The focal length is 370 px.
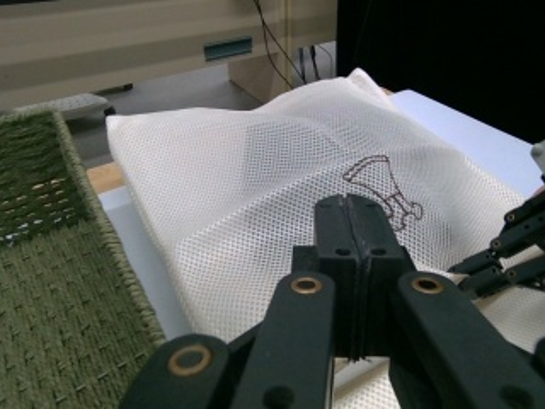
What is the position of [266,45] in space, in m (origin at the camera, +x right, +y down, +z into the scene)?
(-0.023, -0.704, 1.639)

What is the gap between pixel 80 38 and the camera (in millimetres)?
1282

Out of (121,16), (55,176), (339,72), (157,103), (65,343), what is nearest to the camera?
(65,343)

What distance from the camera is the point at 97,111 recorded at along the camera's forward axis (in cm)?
184.4

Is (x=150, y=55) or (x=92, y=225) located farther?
(x=150, y=55)

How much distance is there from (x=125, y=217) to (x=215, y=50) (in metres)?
1.304

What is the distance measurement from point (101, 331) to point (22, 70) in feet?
4.176

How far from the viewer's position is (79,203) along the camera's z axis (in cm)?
38.7

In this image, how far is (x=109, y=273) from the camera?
0.338 m

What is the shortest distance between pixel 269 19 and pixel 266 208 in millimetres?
1495

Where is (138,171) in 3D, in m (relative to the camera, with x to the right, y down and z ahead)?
(-0.139, -0.035, 0.401)

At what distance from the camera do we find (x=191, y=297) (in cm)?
28.7

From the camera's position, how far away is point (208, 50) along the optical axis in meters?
1.516

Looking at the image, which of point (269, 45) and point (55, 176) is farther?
point (269, 45)

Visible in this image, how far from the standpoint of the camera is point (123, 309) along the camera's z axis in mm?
309

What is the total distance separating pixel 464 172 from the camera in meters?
0.394

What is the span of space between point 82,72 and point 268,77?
2.697 feet
